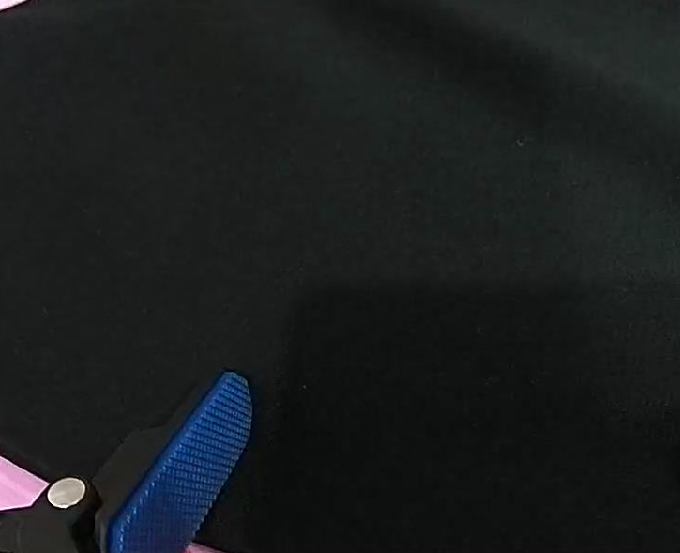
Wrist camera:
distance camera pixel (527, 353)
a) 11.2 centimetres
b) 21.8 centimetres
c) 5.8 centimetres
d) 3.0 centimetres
a
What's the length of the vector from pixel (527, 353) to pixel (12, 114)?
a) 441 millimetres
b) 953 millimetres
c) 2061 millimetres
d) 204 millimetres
d
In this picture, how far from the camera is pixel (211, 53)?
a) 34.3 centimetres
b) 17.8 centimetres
b
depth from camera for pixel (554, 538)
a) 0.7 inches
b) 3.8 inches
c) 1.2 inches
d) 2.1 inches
b
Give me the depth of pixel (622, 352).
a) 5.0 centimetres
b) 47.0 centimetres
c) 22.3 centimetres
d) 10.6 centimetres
d
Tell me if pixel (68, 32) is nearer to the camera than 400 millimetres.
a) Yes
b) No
a
